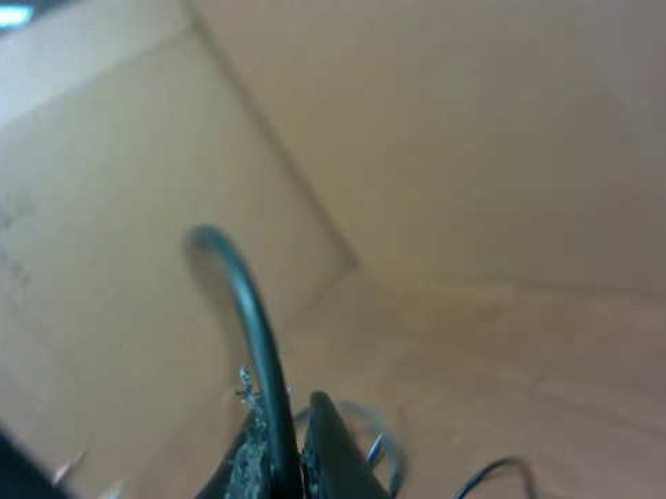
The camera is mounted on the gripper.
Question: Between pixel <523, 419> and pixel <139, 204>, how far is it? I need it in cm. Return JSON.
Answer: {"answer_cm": 77.6}

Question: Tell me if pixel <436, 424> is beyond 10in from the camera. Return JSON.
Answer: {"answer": true}

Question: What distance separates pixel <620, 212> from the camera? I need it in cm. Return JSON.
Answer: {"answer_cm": 49.7}

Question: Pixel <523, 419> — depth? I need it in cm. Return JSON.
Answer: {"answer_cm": 49.0}

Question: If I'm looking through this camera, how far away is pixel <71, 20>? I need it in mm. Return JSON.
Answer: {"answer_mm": 821}

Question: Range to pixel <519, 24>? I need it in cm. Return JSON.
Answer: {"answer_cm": 44.2}

